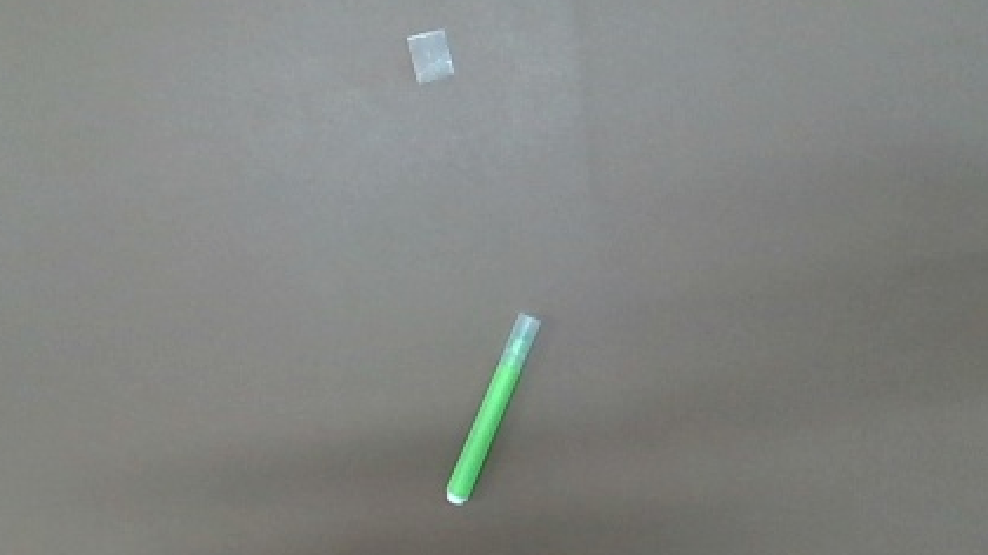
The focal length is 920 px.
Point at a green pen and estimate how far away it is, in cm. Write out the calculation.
Position in the image: (504, 379)
Endpoints: (454, 501), (530, 316)
Span in pixels = sqrt((530 - 454)^2 + (501 - 316)^2) = 200 px
Actual span: about 13.0 cm
Depth = focal length * actual span / span in pixels = 920 * 13.0 / 200 = 59.8 cm
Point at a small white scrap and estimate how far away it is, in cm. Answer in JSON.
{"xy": [426, 48], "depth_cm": 57.6}
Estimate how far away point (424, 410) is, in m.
0.60
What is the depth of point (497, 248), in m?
0.59
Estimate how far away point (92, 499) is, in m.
0.61
